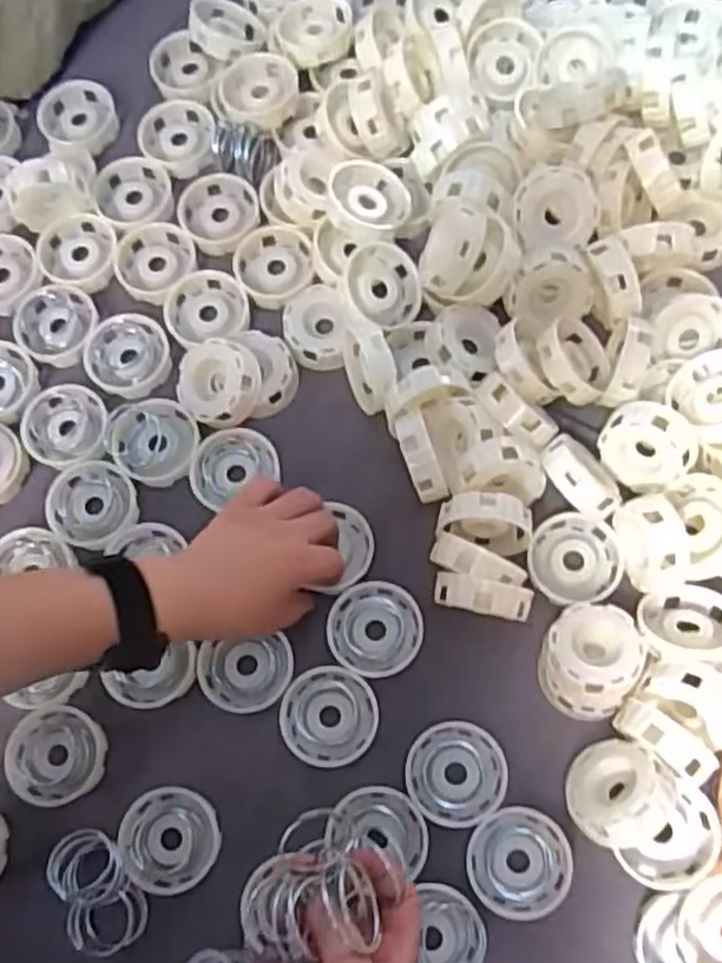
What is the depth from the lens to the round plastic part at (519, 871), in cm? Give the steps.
Opposite edges: (519, 806), (519, 922)
Real size across the line of sight ~ 7.1 cm
Size in pixels = 922 - 806 = 116 px
Focal length ~ 780 px
Distance from the camera = focal length * real size / size in pixels = 780 * 7.1 / 116 = 47.7 cm
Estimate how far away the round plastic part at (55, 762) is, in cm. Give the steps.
Opposite edges: (3, 756), (106, 756)
Real size across the line of sight ~ 6.8 cm
Size in pixels = 106 - 3 = 103 px
Distance from the camera = focal length * real size / size in pixels = 780 * 6.8 / 103 = 51.5 cm
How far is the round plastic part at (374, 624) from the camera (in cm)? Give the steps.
Opposite edges: (325, 630), (424, 630)
Real size across the line of sight ~ 6.6 cm
Size in pixels = 424 - 325 = 99 px
Distance from the camera = focal length * real size / size in pixels = 780 * 6.6 / 99 = 52.0 cm
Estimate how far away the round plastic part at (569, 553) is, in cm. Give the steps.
Opposite edges: (527, 561), (621, 561)
Real size across the line of sight ~ 6.3 cm
Size in pixels = 621 - 527 = 94 px
Distance from the camera = focal length * real size / size in pixels = 780 * 6.3 / 94 = 52.3 cm
